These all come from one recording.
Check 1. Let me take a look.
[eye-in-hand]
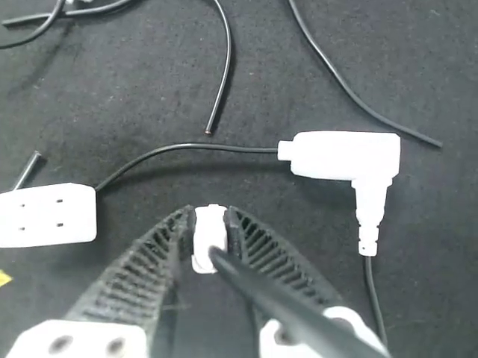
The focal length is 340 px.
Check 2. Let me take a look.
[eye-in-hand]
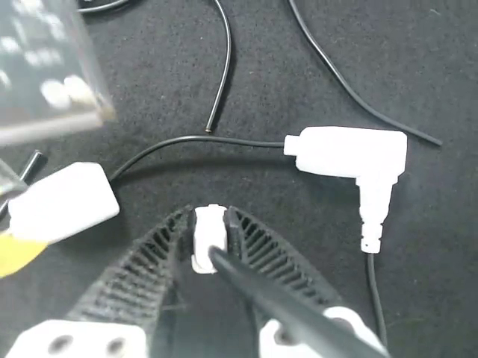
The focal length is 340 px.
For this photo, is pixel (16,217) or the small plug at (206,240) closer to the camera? small plug at (206,240)
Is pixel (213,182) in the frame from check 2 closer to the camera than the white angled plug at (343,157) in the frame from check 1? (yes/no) No.
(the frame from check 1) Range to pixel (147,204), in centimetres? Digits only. 18.9
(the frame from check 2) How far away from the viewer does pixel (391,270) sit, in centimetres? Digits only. 17.2
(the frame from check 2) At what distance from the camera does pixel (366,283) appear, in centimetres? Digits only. 17.1
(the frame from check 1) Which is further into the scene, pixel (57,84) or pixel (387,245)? pixel (57,84)
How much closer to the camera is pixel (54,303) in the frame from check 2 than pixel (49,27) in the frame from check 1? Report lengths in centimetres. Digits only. 3.5
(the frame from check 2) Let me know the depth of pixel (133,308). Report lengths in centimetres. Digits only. 8.3
